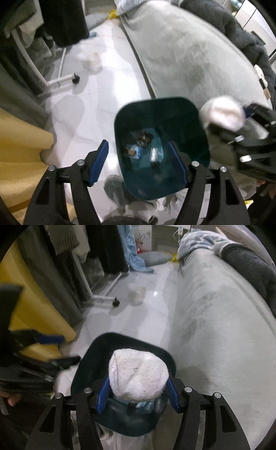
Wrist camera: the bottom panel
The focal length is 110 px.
How far back from the lens is the white terry sock at (139, 377) in meters? Digits only. 0.091
Distance of the grey sofa at (224, 322) from the lens in meters? Digits only. 0.119
I want to know how far the dark teal bin at (90, 356) is from the camera. (Unit: meters) Digits only. 0.260
what is distance of the point at (203, 294) to the camera
(Unit: meters) Digits only. 0.188
depth from camera for the point at (52, 345)
(Unit: meters) Digits only. 0.484
